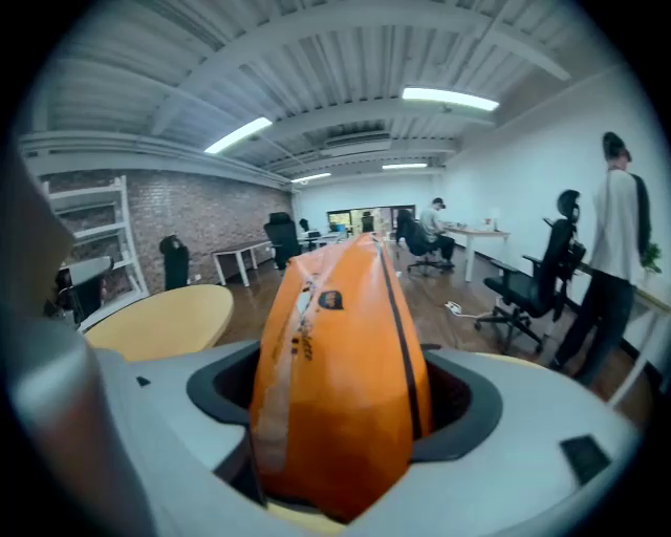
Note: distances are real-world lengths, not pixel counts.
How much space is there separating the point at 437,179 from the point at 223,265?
6.986m

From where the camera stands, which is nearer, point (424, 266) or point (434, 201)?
point (434, 201)

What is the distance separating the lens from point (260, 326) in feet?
5.376

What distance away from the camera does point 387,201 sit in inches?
210.06

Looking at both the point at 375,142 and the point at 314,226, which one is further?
the point at 314,226

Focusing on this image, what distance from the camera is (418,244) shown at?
2304mm

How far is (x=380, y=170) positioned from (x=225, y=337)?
19.153ft

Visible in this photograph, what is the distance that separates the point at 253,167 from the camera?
3.277 m

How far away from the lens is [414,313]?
5.341 feet

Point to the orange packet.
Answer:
[338, 378]

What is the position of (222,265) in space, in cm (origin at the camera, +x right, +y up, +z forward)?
(-251.1, -1.2, 307.5)

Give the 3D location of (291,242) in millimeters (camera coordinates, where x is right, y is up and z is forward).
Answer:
(-665, 340, 2324)

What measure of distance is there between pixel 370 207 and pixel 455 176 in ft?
9.648

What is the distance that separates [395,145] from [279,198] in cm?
426.6

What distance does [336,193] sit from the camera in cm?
545.0

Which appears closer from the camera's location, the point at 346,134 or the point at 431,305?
the point at 431,305

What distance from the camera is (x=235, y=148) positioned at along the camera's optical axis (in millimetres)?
2534

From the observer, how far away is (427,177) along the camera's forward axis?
4829 millimetres
